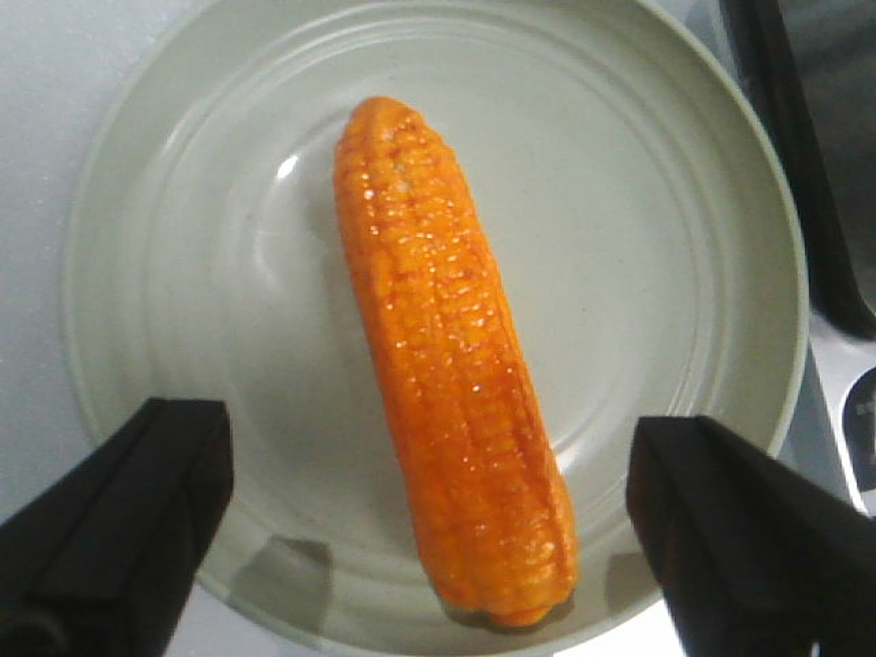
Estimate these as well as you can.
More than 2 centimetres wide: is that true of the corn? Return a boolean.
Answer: true
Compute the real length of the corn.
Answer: 13.5 centimetres
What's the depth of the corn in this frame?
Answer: 15.5 centimetres
